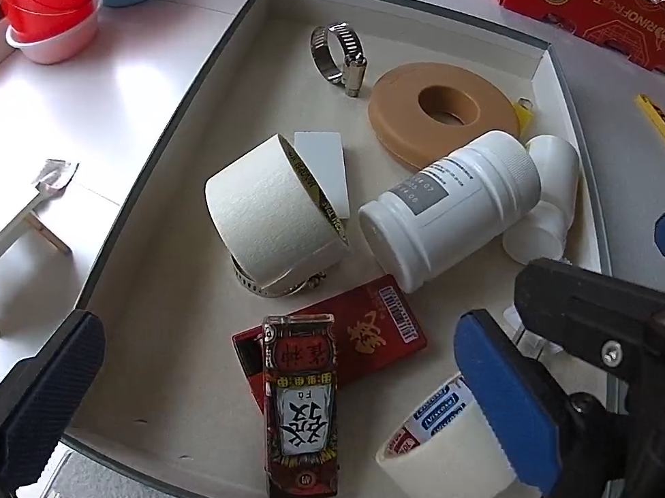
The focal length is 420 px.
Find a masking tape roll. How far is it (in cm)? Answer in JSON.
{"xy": [272, 213], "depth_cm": 12.1}
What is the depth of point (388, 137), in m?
0.196
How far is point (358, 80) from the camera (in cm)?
22.3
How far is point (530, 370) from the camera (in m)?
0.073
